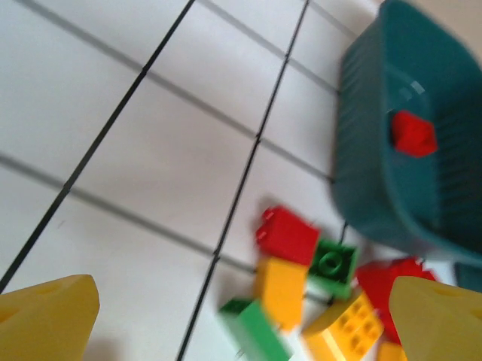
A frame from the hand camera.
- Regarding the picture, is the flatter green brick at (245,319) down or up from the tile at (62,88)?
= down
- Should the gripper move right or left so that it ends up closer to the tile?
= left
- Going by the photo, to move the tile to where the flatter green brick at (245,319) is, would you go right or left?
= right
